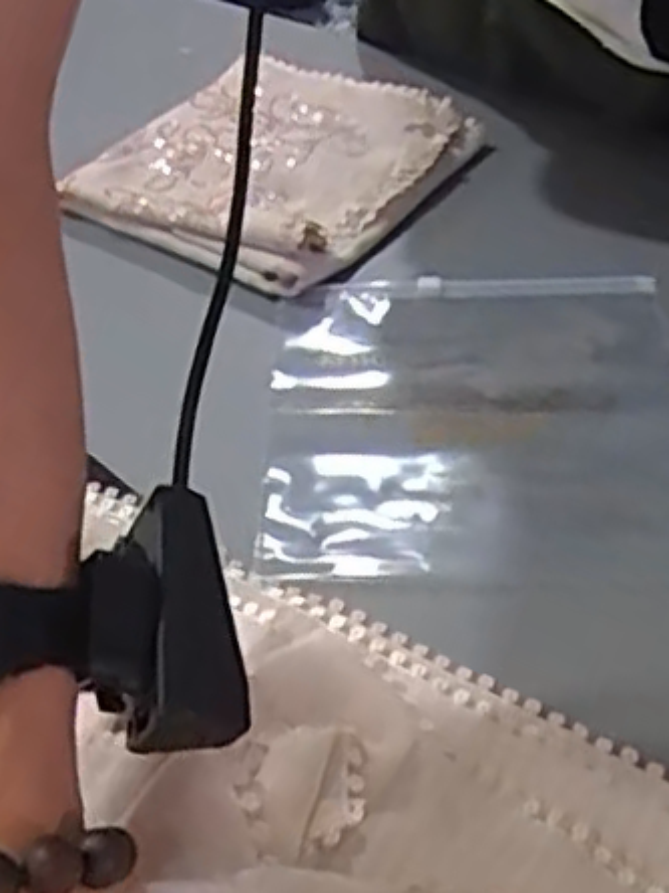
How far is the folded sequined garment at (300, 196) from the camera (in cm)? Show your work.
Edges: (57, 188), (481, 131)
Physical size ≈ 25.7 cm
Size in the image = √((481 - 57)² + (188 - 131)²) = 428 px
Focal length ≈ 1190 px
Depth = focal length × physical size / size in the image = 1190 × 25.7 / 428 = 71.5 cm
